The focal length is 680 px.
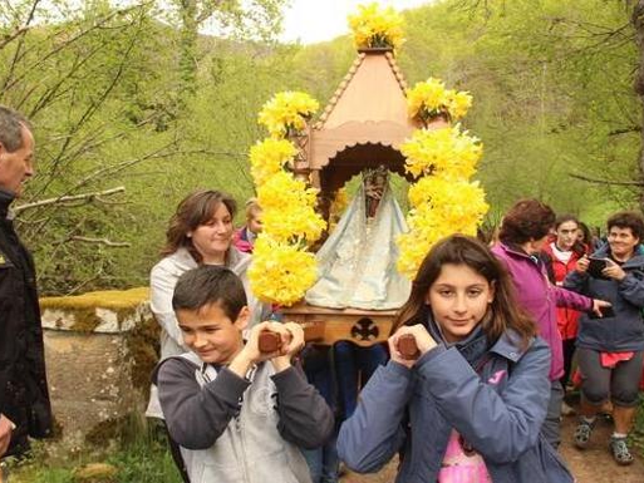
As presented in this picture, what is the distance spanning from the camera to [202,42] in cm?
1218

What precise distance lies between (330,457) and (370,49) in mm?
2533

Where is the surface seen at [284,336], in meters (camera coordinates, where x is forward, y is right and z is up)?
(2.11, -0.12, -0.30)

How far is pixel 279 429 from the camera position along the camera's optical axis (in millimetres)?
2228

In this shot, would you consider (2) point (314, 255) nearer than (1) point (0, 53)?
Yes

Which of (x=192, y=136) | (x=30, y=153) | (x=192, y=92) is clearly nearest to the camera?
(x=30, y=153)

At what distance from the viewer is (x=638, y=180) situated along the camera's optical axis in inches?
436

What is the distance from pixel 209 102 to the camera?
1142 centimetres

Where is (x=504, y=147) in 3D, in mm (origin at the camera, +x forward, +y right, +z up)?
(17046, 4591, 2375)

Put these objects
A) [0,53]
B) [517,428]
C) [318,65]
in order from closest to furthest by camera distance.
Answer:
[517,428], [0,53], [318,65]

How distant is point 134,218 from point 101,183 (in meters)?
0.50

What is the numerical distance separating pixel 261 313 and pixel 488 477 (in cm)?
197

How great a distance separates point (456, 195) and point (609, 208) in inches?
660

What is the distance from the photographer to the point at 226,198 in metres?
3.55

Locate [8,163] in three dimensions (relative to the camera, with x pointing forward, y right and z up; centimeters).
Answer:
(269, -123, 30)

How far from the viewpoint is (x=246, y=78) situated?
12.5m

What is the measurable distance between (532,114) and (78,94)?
13847 mm

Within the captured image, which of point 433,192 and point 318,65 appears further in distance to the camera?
point 318,65

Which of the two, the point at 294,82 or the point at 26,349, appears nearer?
the point at 26,349

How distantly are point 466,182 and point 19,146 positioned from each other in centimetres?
219

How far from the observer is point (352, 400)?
4.21m

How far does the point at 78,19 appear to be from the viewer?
16.5ft

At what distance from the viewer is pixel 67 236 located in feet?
18.6
